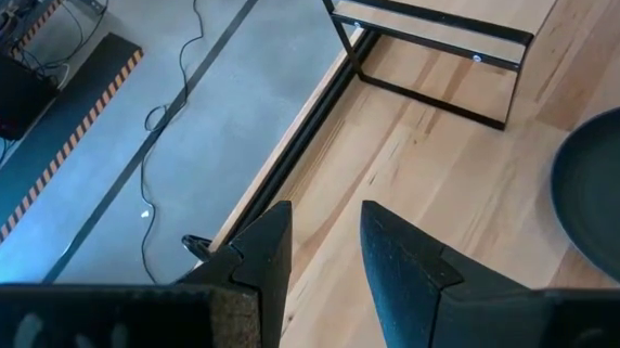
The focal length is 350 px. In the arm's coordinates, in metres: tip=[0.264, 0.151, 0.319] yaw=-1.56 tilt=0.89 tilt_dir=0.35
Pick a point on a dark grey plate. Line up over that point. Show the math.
Dark grey plate: at (596, 184)
Spot straight below the gripper: (425, 300)
Gap right in the image ≈ 0.186 m
Gap up in the image ≈ 0.102 m
Image right, in the arm's axes = (cos(yaw), sin(yaw)) = (cos(-1.56), sin(-1.56)) = (0.011, -1.000)
Image up, in the arm's axes = (-sin(yaw), cos(yaw)) = (1.000, 0.011)
Move = gap right × image right + gap up × image up = 0.186 × (0.011, -1.000) + 0.102 × (1.000, 0.011) = (0.104, -0.185) m
Goal = tip + move = (0.264, 0.151) + (0.104, -0.185) = (0.368, -0.034) m
Length of the move = √(0.104² + (-0.185)²) = 0.212 m
Lined up to begin with (within 0.02 m)? 0.212 ≥ 0.02, so no
